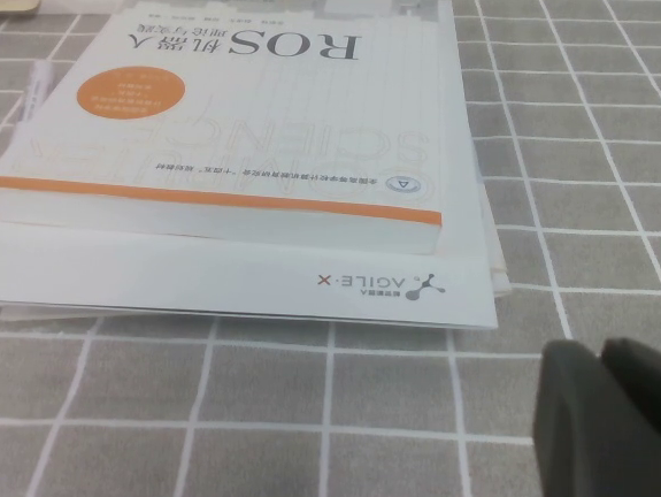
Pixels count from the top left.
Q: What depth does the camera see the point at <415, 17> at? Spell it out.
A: Forty-one centimetres
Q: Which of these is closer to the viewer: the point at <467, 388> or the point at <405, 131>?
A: The point at <467, 388>
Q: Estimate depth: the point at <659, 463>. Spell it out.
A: Six centimetres
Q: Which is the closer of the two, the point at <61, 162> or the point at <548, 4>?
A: The point at <61, 162>
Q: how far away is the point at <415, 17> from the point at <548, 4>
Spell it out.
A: Sixteen centimetres
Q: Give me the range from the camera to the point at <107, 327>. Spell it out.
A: Twenty-nine centimetres
